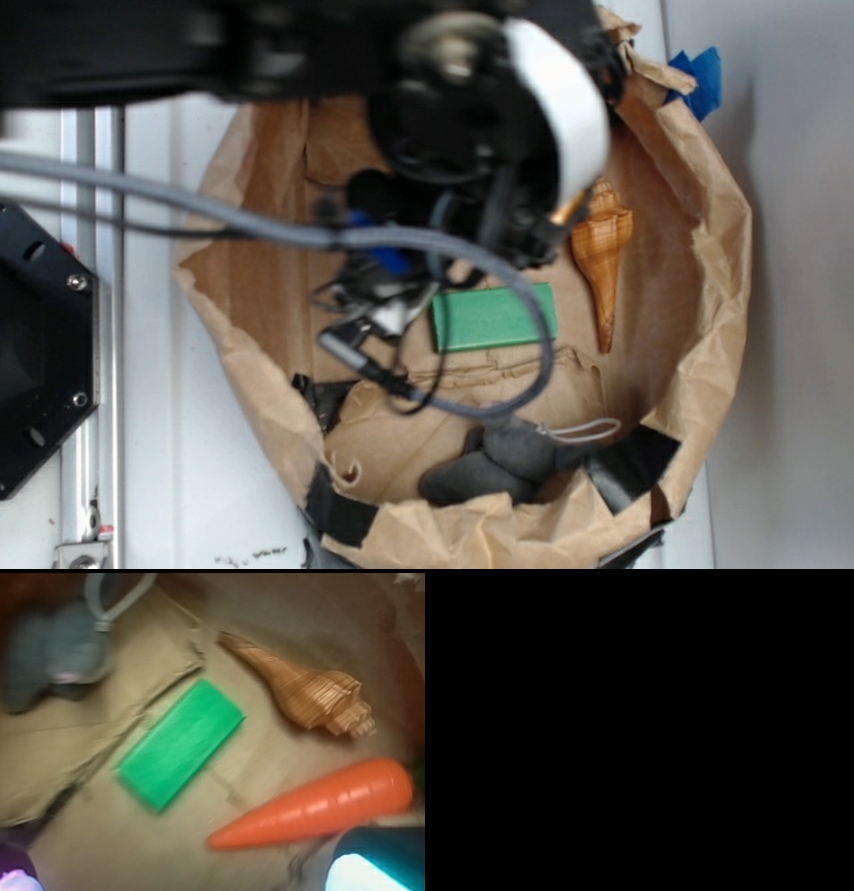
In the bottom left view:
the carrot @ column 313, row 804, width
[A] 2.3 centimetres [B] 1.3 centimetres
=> A
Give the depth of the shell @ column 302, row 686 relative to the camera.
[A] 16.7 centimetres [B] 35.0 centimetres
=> A
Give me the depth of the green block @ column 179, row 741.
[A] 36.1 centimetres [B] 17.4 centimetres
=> B
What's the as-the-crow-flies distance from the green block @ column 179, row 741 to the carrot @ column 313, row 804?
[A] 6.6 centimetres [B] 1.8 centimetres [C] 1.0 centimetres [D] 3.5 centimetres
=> A
